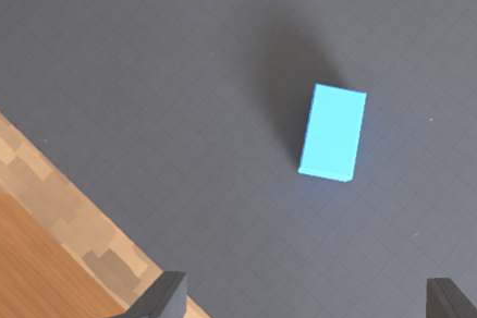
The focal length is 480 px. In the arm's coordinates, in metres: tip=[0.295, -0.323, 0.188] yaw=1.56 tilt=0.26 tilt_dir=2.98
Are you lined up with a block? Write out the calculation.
Block: at (332, 133)
Where the gripper would land: (294, 232)
Gap right in the image: about 0.028 m
Gap up in the image: about 0.081 m
Image right, in the arm's axes = (cos(yaw), sin(yaw)) = (cos(1.56), sin(1.56)) = (0.011, 1.000)
Image up, in the arm's axes = (-sin(yaw), cos(yaw)) = (-1.000, 0.011)
Move = gap right * image right + gap up * image up = 0.028 * (0.011, 1.000) + 0.081 * (-1.000, 0.011) = (-0.081, 0.029) m
Goal = tip + move = (0.295, -0.323) + (-0.081, 0.029) = (0.214, -0.294) m
Length of the move = sqrt((-0.081)^2 + 0.029^2) = 0.086 m
Lined up (within 0.02 m)? 0.086 >= 0.02, so no
